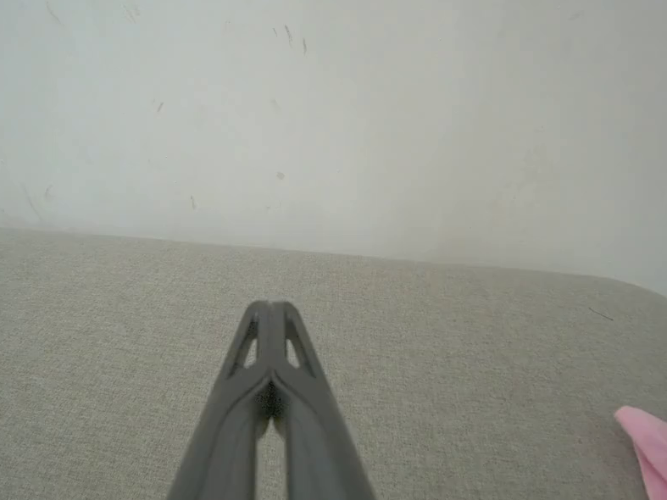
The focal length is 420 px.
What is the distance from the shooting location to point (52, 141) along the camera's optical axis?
1.729 ft

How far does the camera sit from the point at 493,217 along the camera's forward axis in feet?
1.83

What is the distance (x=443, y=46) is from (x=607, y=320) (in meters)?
0.31

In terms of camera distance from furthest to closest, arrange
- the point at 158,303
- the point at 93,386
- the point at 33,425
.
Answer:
1. the point at 158,303
2. the point at 93,386
3. the point at 33,425

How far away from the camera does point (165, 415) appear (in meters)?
0.24

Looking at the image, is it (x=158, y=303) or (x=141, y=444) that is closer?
(x=141, y=444)

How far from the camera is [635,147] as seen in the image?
0.51 metres

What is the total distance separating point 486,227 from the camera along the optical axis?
0.57 metres

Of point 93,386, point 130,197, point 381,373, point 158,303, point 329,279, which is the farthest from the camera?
point 130,197

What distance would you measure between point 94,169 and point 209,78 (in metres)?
0.22

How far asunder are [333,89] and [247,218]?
0.671 ft

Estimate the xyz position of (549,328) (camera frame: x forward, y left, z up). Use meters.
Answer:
(0.373, -0.178, -0.066)

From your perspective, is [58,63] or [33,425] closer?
[33,425]

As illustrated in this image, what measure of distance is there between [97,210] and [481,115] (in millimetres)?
531

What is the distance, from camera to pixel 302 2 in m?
0.44

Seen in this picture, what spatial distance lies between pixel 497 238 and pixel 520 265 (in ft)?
0.18

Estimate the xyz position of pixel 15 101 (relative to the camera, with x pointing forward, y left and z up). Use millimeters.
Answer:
(499, 421, 200)

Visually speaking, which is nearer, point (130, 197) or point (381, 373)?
point (381, 373)

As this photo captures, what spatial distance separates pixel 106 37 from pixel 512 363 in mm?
533

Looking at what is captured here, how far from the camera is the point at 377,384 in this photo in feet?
0.93

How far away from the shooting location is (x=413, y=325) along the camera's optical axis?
34.9 cm

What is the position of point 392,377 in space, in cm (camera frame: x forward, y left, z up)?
(29.2, -4.0, -8.8)

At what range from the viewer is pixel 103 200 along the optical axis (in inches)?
22.52
